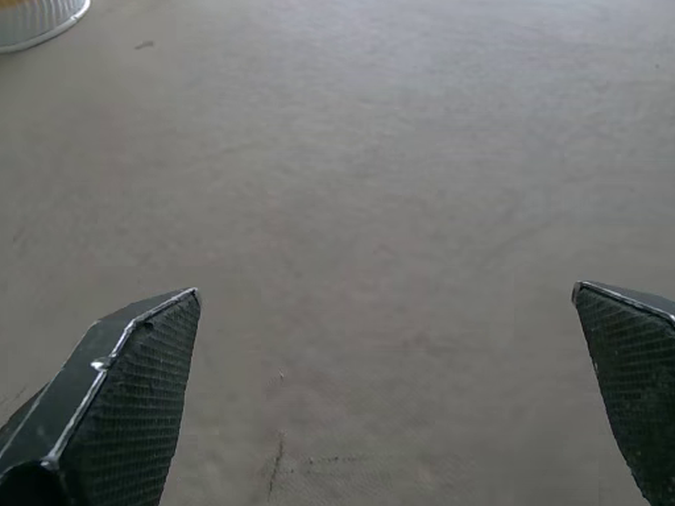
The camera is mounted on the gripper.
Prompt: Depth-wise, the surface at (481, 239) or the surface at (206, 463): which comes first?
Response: The surface at (206, 463) is closest.

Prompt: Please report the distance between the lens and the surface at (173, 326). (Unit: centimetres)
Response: Approximately 9.0 cm.

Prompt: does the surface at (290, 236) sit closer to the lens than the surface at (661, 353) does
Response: No

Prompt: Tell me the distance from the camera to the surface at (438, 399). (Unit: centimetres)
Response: Around 11.6 cm.

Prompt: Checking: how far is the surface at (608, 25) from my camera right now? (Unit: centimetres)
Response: Close to 19.5 cm.

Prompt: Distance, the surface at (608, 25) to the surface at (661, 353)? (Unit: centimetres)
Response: My estimate is 16.6 cm.

